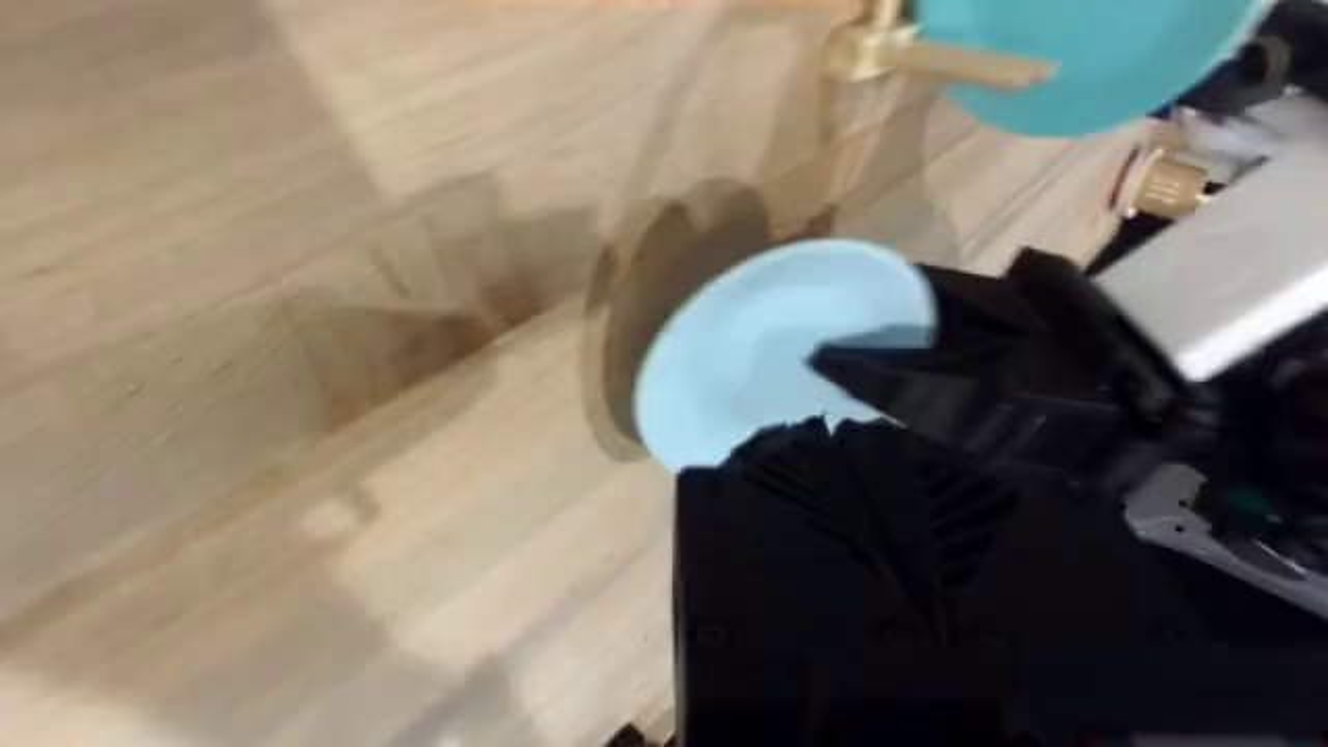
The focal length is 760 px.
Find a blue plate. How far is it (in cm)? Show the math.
Pixel: (727, 380)
Edge pixels: (635, 388), (932, 303)
Apparent span = √((932 - 635)² + (388 - 303)²) = 309 px
Actual span ≈ 11.2 cm
Depth = focal length · actual span / apparent span = 760 · 11.2 / 309 = 27.5 cm
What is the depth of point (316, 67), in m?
0.151
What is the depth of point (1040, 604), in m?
0.128
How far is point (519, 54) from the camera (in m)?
0.186
